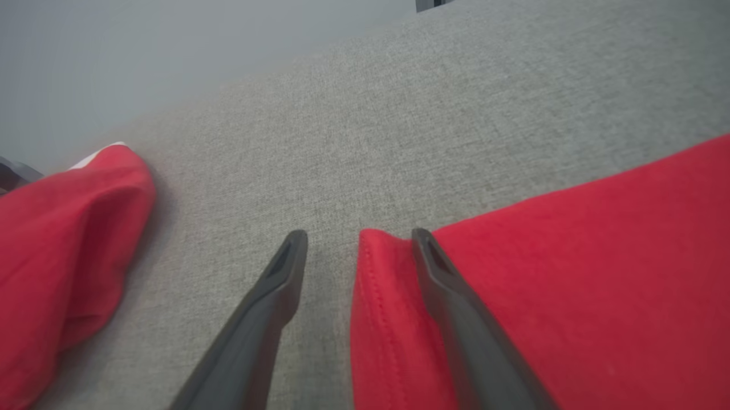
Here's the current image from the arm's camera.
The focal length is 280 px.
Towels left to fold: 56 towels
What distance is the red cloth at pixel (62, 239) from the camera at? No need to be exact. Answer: 10 centimeters.
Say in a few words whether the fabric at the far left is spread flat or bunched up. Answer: Bunched up
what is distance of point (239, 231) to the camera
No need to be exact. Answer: 13 centimeters.
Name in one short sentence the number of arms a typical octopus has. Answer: A typical octopus has eight arms.
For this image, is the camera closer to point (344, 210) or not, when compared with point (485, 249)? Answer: No.
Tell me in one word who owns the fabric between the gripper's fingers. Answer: Unknown
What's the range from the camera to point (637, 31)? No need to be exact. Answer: 14 centimeters.
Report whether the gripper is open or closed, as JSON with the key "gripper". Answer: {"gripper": "open"}
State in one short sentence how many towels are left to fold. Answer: There are 56 towels left to fold.
